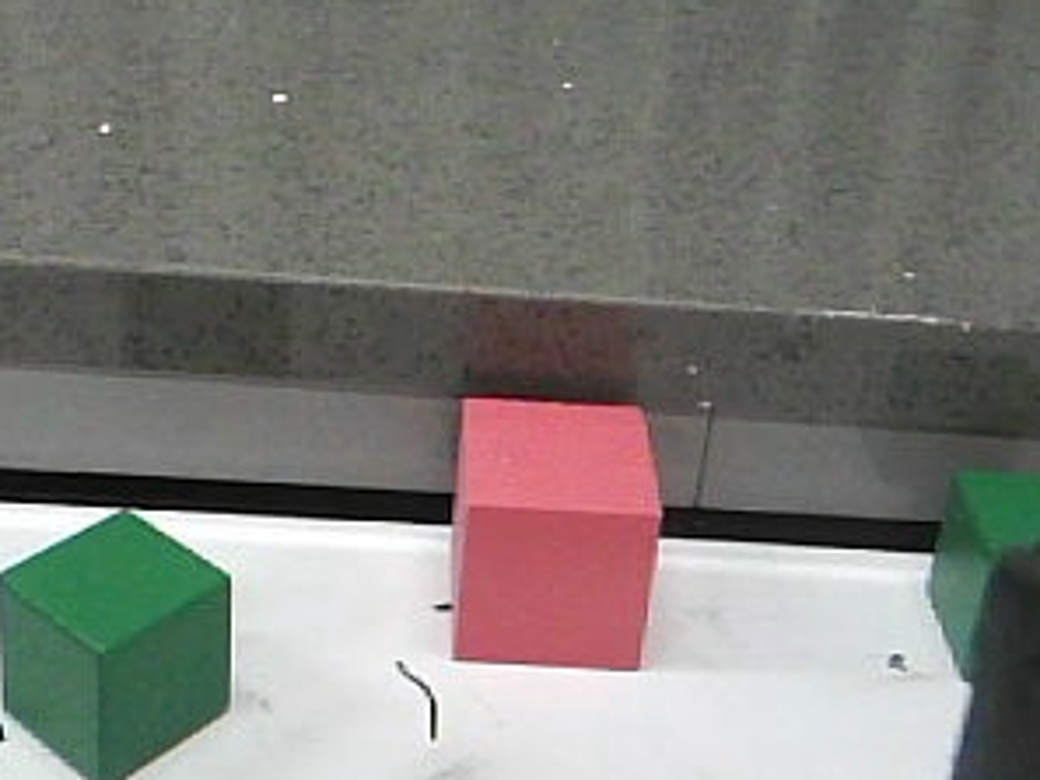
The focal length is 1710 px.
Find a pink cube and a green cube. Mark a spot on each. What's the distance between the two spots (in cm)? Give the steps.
Pink cube: pixel (555, 547), depth ~ 51.6 cm
Green cube: pixel (110, 617), depth ~ 47.2 cm
Difference across the image ~ 12.5 cm
Depth difference = 51.6 - 47.2 = 4.4 cm
Distance = sqrt(difference across the image**2 + depth difference**2) = sqrt(12.5**2 + 4.4**2) = 13.3 cm
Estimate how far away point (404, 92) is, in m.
0.707
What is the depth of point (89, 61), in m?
0.714
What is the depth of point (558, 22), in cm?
79.9
